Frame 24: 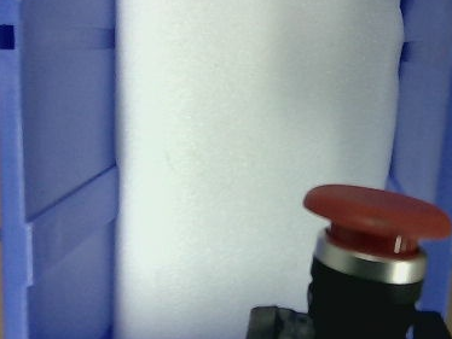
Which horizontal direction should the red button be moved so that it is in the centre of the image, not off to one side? left
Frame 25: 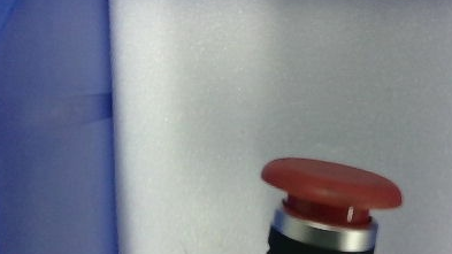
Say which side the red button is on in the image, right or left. right
